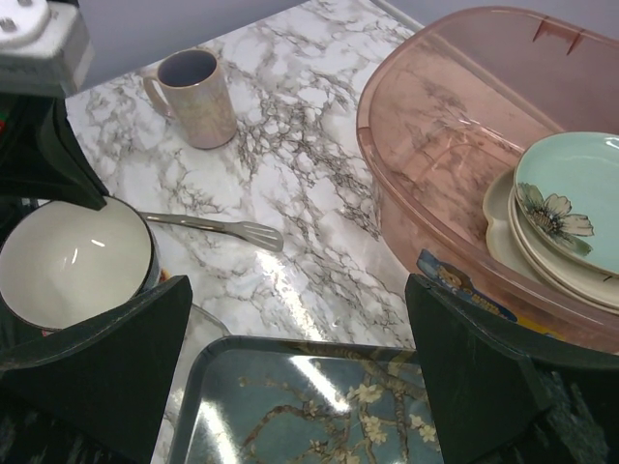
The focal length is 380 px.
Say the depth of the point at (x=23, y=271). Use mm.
290 millimeters.
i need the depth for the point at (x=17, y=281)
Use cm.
28.5 centimeters.
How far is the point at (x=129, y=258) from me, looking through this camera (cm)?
32.1 centimeters.
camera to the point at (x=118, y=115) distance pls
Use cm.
64.5 centimeters.
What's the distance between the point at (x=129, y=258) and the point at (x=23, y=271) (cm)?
7.5 centimeters.
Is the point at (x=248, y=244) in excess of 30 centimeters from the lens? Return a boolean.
True
